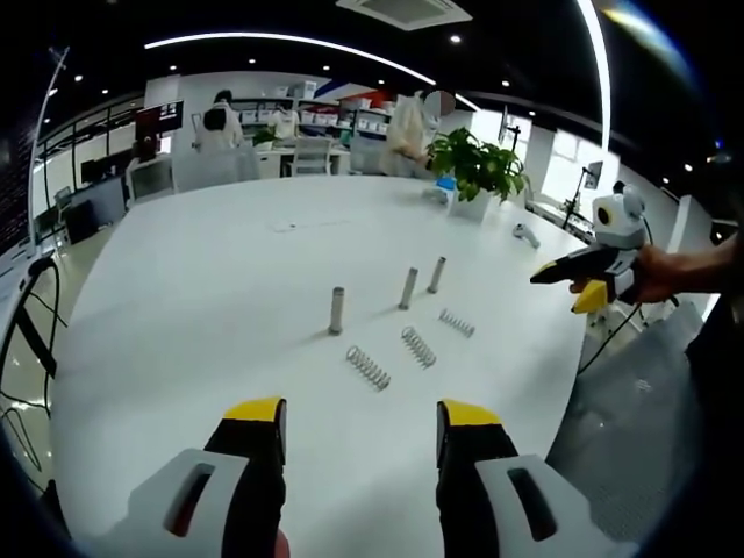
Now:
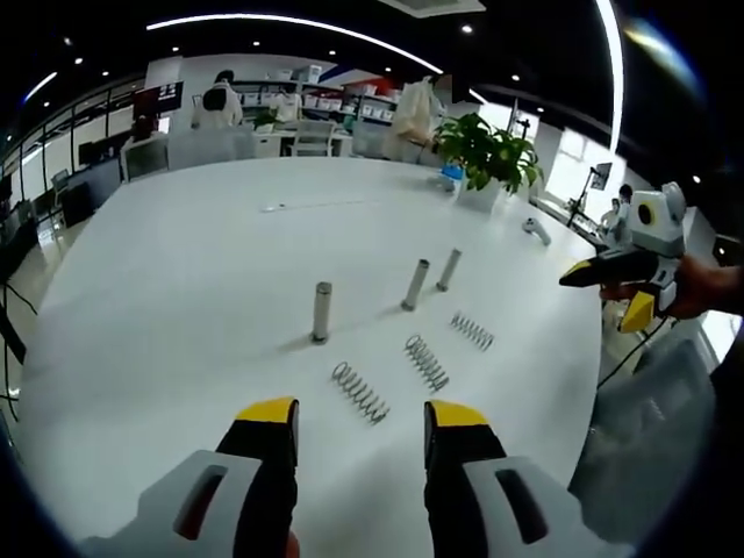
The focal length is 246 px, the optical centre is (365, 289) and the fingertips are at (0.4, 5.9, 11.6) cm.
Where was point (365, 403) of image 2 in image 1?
[372, 375]
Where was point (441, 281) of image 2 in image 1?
[431, 286]
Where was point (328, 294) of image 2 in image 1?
[342, 296]
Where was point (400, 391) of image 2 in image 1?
[398, 366]
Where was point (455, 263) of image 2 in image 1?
[441, 269]
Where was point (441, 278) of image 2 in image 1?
[431, 283]
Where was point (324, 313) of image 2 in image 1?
[339, 311]
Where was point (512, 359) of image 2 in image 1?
[493, 346]
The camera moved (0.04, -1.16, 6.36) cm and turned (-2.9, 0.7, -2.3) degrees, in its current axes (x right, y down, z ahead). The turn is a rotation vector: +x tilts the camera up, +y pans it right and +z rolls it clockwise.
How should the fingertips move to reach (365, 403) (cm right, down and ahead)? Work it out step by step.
Match in image 1: (372, 375)
Lens distortion: too large to triangulate
Depth ≈ 16.9 cm
Right of the camera ≈ 0.0 cm
Down from the camera ≈ 8.4 cm
Offset = (right, down, depth) − fingertips = (0.0, 8.4, 16.9) − (0.4, 5.9, 11.6) = (-0.4, 2.5, 5.3) cm
Between the fingers? no
